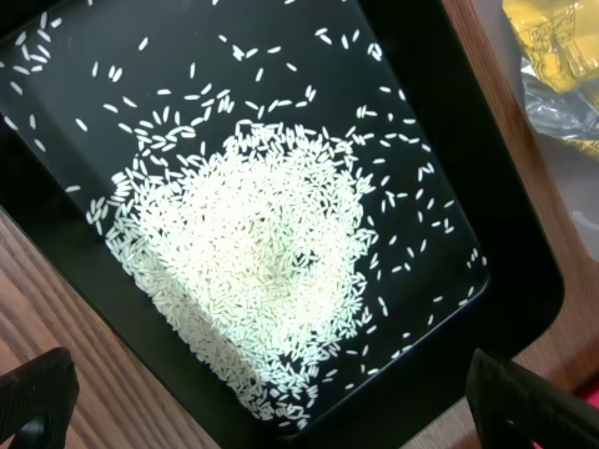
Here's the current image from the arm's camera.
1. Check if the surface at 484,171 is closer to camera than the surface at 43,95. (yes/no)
no
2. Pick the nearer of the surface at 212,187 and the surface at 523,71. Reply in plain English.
Going with the surface at 212,187.
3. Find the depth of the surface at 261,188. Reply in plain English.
Somewhere near 20.0 centimetres.
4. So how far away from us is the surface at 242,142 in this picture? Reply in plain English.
Approximately 19.4 centimetres.
